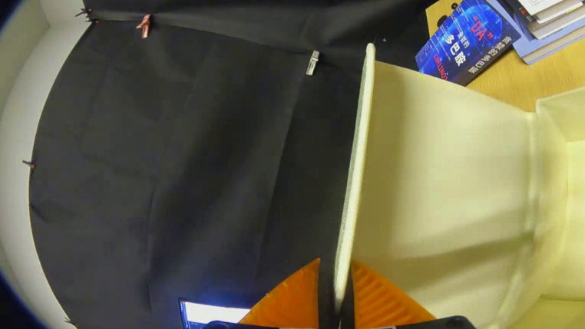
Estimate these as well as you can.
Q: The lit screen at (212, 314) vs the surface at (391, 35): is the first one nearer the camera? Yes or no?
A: Yes.
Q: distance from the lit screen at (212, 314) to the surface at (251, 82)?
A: About 85.4 centimetres.
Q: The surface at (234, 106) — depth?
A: About 79.9 centimetres.
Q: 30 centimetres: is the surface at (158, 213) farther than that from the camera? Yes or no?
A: Yes.
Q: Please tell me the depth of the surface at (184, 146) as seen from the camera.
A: About 75.9 centimetres.
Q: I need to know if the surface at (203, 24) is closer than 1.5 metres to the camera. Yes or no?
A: Yes.
